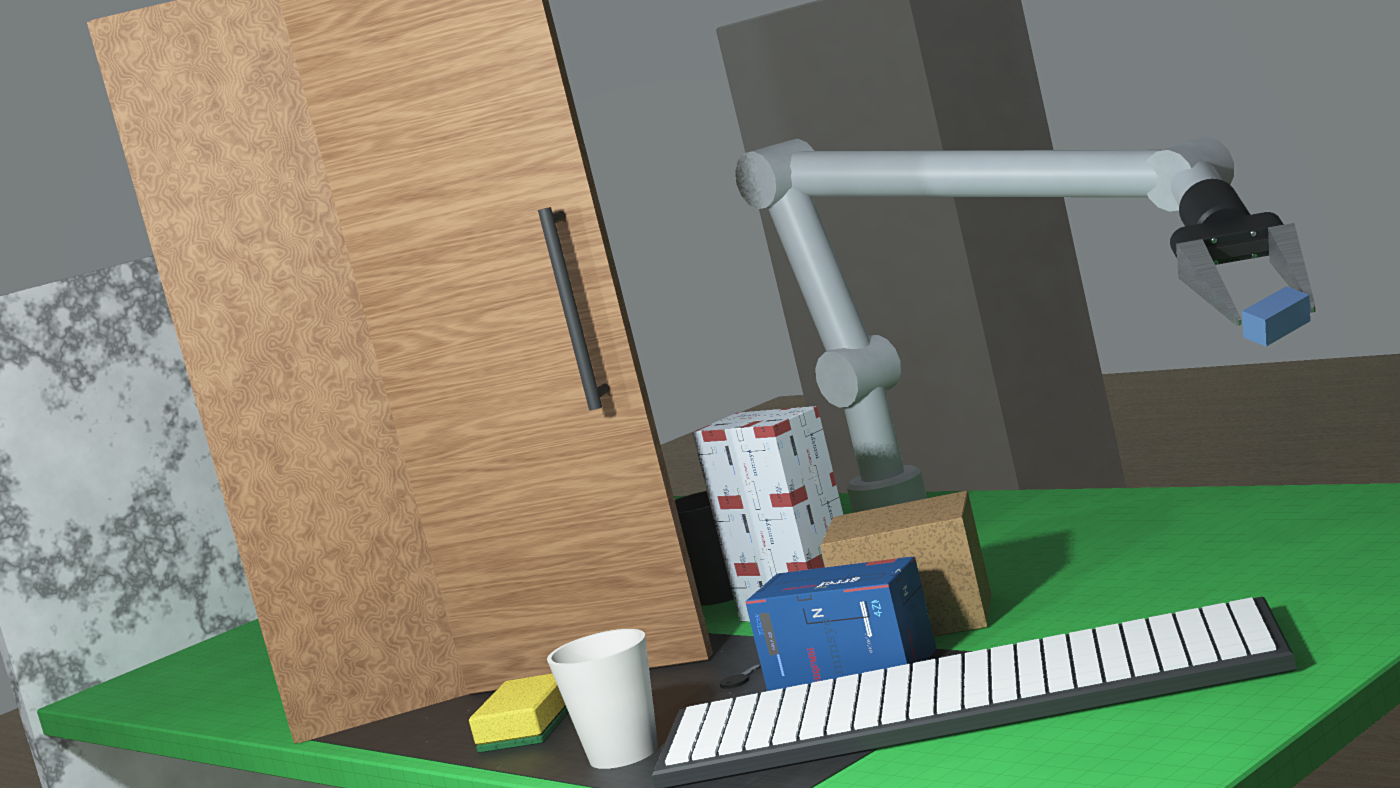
Say whether the box seen at x=768, y=494 sits closer to the lens than the keyboard seen at x=975, y=691 does. Write 1 for yes and 0 for no.
0
how far away is the block seen at x=1276, y=316 from the camera in this shot
In feet, please.
5.3 feet.
What's the camera's distance to the point at x=294, y=188? In feet, please.
5.5 feet.
farther from camera: the point at x=1182, y=695 or the point at x=453, y=309?
The point at x=453, y=309.
From the camera's point of view, which is nearer: the point at x=1038, y=708 or the key seen at x=737, y=678?
The point at x=1038, y=708.
distance from the box seen at x=768, y=494 to the block seen at x=1276, y=316? In feet, please.
1.4 feet.
Depth to the point at x=968, y=585, please. In feet, please.
5.1 feet.
The point at x=271, y=213 is how far from the camera? In feet, please.
5.5 feet.
